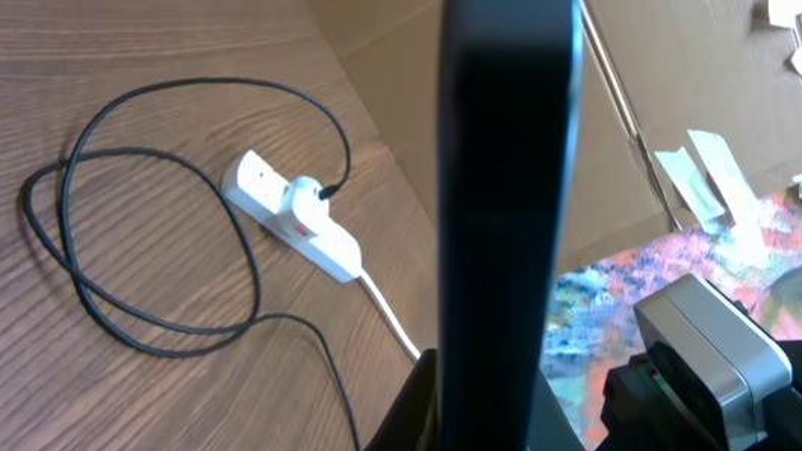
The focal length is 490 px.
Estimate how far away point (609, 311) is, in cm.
109.1
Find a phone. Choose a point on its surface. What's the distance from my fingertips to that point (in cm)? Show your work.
Where the fingertips would meet: pixel (453, 375), depth ≈ 9.5 cm
Phone: pixel (510, 186), depth ≈ 4.4 cm
Ahead = object depth − fingertip depth = 4.4 − 9.5 = -5.1 cm
Right of the fingertips ≈ 0.6 cm
Down from the fingertips ≈ -3.5 cm
Total distance = √(ahead² + right² + down²) = √((-5.1)² + 0.6² + (-3.5)²) = 6.2 cm
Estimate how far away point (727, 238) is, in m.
1.003
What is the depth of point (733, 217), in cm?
98.1
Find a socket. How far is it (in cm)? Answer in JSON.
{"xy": [300, 215], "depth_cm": 51.7}
